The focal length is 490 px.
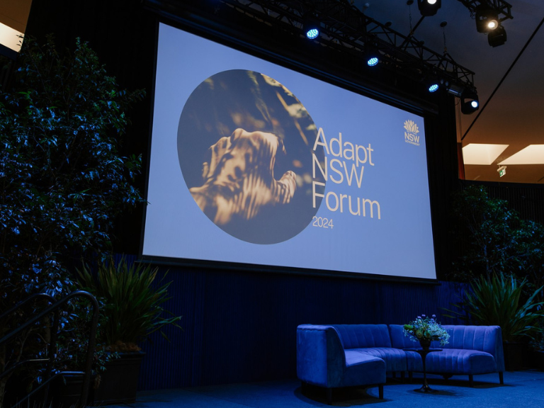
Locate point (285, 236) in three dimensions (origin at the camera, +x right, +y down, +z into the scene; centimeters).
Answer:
(15, 38, 575)

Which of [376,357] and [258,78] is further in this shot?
[258,78]

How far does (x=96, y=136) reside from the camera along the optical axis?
3816mm

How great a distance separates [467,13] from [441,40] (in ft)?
1.88

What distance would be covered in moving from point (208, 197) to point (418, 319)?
2485 mm

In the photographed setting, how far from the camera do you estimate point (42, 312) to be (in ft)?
7.06

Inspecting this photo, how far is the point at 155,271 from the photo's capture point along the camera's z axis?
433 cm

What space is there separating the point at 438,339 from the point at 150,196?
3.14 m

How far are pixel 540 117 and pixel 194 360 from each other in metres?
8.96

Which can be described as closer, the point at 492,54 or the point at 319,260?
the point at 319,260

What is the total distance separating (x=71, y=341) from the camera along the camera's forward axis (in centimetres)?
351

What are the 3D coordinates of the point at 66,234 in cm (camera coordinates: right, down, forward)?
(-141, 21, 335)

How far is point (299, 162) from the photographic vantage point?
6118 millimetres

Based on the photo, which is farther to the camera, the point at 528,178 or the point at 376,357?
the point at 528,178

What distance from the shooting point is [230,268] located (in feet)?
17.3

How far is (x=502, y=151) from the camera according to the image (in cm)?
1123

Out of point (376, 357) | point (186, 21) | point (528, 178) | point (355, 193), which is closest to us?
point (376, 357)

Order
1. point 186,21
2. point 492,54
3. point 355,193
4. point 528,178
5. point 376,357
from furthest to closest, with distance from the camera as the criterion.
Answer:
point 528,178 > point 492,54 > point 355,193 > point 186,21 > point 376,357

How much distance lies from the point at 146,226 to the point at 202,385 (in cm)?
171

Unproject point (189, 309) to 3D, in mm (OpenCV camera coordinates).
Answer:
(-849, 1083, 5026)

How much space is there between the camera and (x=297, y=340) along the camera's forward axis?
4.66 m

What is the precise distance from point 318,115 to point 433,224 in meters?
2.63

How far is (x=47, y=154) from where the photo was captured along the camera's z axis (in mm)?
3644
